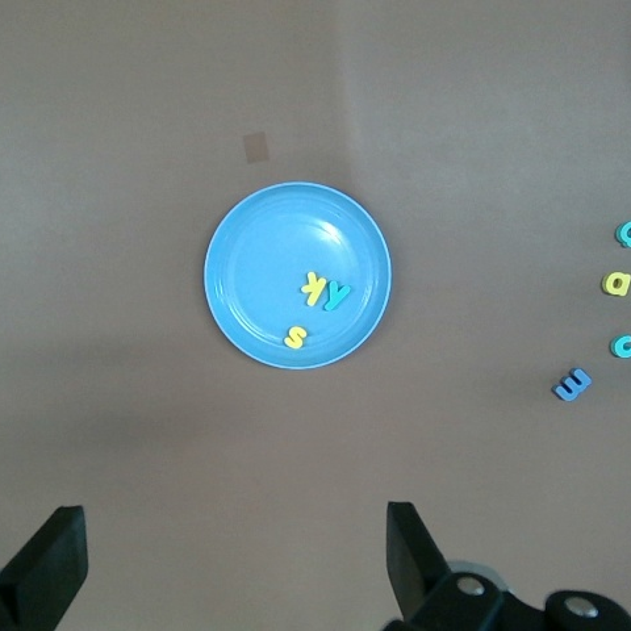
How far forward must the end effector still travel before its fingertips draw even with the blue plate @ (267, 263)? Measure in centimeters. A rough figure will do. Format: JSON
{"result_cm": 40}
